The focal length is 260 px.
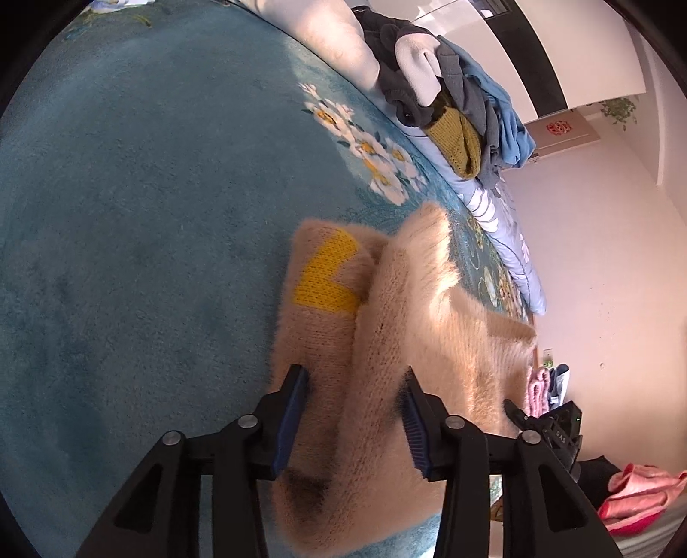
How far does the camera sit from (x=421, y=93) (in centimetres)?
28.7

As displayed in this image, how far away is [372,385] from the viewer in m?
0.10

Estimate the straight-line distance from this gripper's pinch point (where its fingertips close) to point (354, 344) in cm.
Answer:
2.3

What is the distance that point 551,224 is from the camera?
1.93 m

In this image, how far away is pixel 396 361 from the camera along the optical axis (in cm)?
10.8

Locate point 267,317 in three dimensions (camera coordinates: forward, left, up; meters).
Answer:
(0.144, 0.046, -0.009)

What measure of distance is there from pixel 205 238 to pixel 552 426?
14.67 inches

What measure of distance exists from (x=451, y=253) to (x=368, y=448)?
33.6cm

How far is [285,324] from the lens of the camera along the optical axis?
0.417 ft

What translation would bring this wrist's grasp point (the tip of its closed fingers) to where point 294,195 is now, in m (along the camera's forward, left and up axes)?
(0.050, 0.040, 0.113)

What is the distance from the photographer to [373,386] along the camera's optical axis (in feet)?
0.34

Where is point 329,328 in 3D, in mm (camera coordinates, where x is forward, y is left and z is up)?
(120, 9, -12)

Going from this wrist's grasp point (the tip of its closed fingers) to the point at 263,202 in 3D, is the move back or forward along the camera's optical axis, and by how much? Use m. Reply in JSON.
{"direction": "forward", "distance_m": 0.029}

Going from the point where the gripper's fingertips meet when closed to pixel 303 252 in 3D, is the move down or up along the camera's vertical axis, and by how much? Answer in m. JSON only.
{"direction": "up", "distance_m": 0.060}

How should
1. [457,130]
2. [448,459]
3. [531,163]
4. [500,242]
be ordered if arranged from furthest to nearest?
1. [531,163]
2. [500,242]
3. [457,130]
4. [448,459]

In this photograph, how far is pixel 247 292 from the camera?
0.14m

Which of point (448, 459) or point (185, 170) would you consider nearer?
point (448, 459)

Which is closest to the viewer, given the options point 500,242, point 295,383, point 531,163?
point 295,383

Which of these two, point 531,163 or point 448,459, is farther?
point 531,163

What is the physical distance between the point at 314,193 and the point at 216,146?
86mm

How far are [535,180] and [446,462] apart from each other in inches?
126.91

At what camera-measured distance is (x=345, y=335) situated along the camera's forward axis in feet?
0.39

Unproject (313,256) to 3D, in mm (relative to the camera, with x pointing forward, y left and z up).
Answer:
(131, 18, 23)

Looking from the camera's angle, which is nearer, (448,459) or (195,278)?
(448,459)

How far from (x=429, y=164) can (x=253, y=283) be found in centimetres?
40.7

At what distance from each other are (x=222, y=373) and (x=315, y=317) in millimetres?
55

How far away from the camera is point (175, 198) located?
114mm
